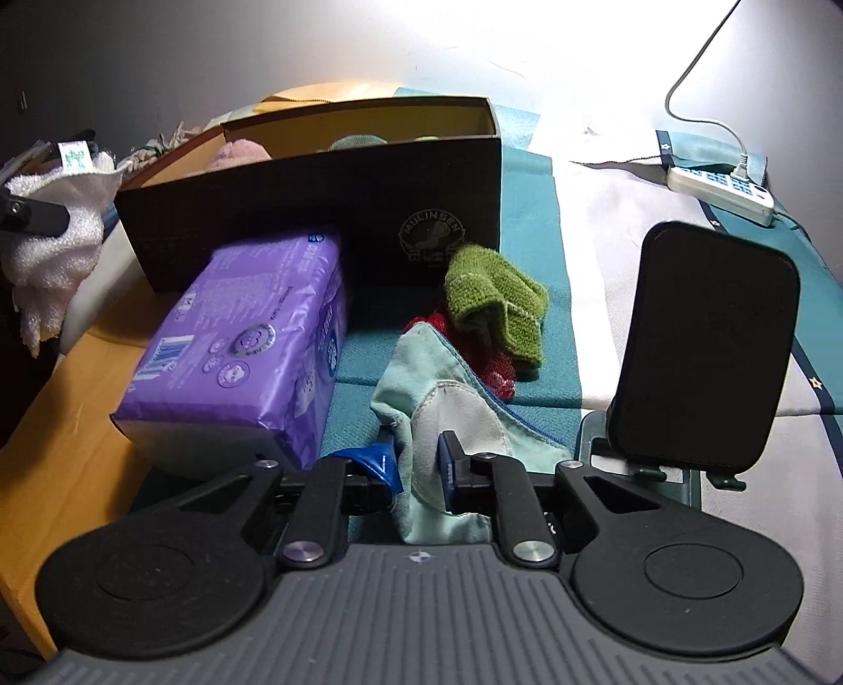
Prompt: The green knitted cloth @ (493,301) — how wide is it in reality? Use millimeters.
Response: Something like 62 millimeters.

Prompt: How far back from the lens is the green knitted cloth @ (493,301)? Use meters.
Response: Somewhere near 0.196 meters.

